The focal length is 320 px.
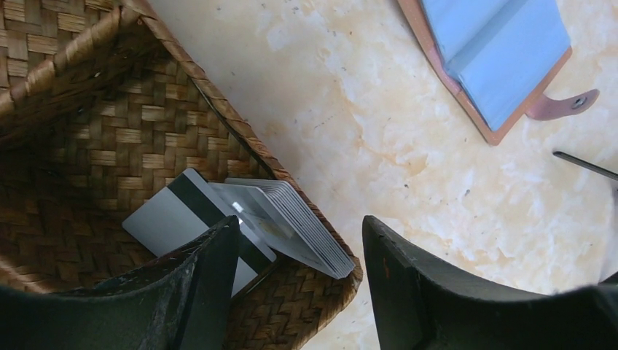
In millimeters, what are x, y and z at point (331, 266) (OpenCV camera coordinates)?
(10, 39, 139)

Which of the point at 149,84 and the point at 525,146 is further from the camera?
the point at 525,146

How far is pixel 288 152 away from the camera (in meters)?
0.21

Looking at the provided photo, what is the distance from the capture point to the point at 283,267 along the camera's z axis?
21.5 centimetres

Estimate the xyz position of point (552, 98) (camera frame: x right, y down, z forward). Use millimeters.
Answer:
(206, -66, 264)

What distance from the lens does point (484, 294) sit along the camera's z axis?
0.200 feet

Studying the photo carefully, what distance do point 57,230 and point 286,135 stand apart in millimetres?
128

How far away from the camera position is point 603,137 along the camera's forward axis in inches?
11.52

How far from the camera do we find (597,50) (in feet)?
0.87

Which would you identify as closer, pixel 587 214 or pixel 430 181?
pixel 430 181

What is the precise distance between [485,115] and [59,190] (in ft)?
0.90

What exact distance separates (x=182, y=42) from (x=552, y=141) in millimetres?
306

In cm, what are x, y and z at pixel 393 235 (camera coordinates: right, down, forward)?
(3.0, 2.1, 11.4)

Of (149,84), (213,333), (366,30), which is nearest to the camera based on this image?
(213,333)

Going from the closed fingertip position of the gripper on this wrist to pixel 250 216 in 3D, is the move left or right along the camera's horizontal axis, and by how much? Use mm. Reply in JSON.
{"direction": "left", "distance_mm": 28}

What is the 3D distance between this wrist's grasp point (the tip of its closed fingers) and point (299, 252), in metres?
0.02

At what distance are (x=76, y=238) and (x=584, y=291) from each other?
176 mm

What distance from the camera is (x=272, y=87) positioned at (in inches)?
7.71

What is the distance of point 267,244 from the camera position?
210 millimetres

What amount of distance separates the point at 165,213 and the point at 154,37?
100 millimetres

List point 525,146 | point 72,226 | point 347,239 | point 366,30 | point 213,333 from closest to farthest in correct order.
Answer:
point 213,333 < point 72,226 < point 366,30 < point 347,239 < point 525,146

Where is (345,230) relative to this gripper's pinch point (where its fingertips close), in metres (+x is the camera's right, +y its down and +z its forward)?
(0.031, 0.019, 0.085)

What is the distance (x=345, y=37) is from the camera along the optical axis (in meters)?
0.20

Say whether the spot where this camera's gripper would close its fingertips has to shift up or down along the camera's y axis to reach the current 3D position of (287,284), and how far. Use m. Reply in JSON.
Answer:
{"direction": "down", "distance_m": 0.047}

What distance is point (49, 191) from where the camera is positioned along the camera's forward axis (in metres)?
0.15

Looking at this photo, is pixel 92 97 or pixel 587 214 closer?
pixel 92 97
